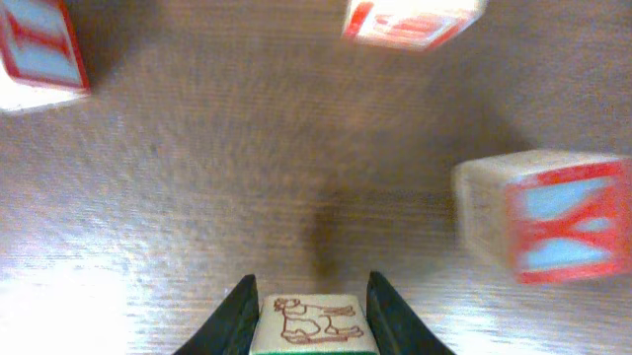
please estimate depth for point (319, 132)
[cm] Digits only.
10.7
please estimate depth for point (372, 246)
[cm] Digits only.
11.2
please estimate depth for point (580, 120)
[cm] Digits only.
10.7
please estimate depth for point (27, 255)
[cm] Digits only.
11.1
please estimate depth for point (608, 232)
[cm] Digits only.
8.0
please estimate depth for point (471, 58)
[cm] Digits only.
10.4
